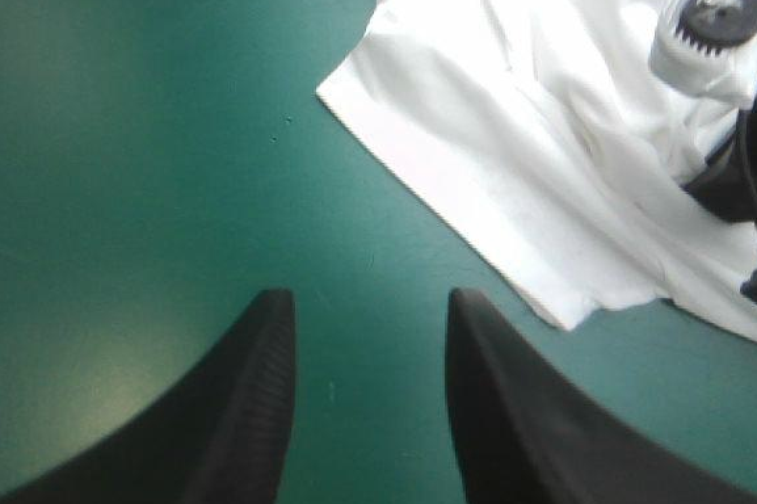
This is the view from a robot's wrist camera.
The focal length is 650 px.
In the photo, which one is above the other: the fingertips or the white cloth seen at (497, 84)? the white cloth seen at (497, 84)
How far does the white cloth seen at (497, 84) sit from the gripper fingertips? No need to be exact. 267 millimeters
